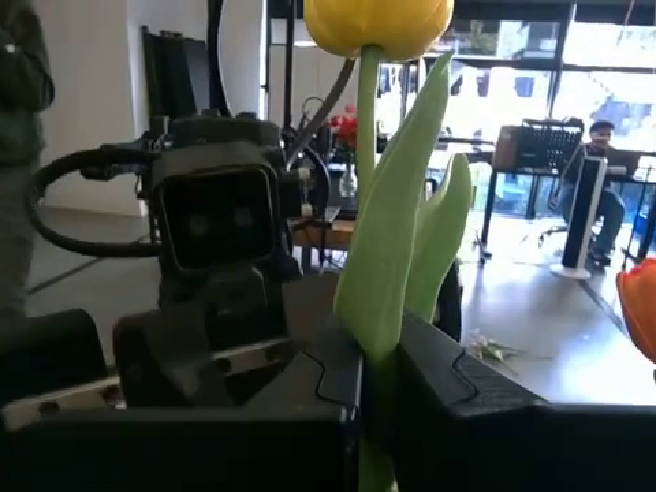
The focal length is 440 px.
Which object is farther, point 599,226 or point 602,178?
point 599,226

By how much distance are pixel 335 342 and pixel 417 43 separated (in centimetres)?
8.0

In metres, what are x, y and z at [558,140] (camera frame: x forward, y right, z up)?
(3.344, 1.762, 0.810)

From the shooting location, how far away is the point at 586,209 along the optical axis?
333.2 centimetres

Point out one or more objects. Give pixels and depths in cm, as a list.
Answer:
- yellow tulip (377, 21): 10.8 cm

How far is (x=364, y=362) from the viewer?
75 millimetres

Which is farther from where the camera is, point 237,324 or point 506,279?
point 506,279

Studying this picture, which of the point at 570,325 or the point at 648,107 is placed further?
the point at 648,107

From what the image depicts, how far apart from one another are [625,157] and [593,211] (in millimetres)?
495

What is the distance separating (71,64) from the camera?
3.659 meters

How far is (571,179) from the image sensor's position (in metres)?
3.359

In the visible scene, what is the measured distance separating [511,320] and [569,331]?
1.064ft

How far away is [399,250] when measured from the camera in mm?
83

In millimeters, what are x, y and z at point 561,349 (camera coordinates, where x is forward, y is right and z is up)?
(2409, 1279, -566)

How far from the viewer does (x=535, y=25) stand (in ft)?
12.249

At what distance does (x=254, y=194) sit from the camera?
7.01 inches

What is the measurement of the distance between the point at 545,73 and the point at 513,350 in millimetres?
2665

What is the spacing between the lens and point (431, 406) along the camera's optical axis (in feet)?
0.210
